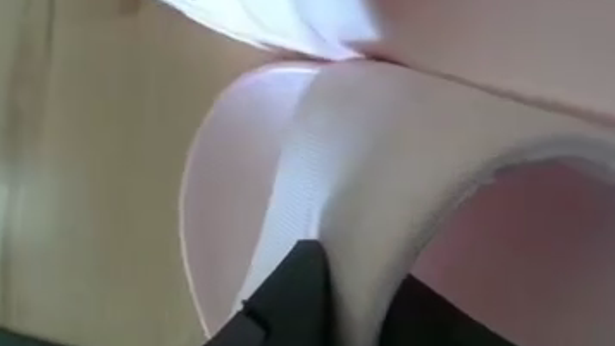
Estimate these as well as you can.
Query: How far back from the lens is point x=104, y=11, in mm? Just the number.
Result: 200
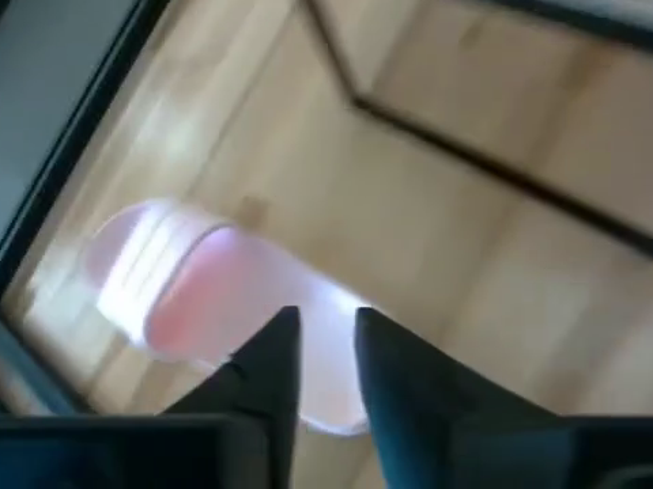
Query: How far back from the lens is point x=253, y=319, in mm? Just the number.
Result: 283
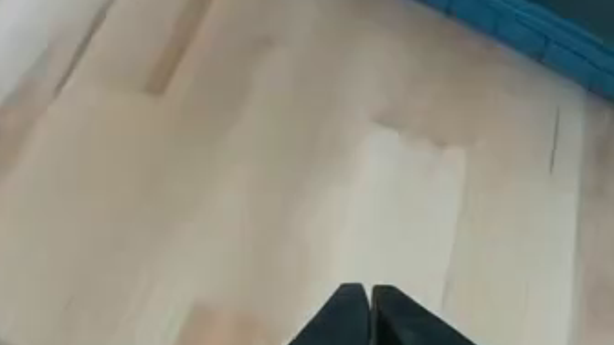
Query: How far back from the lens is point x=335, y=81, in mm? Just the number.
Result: 264
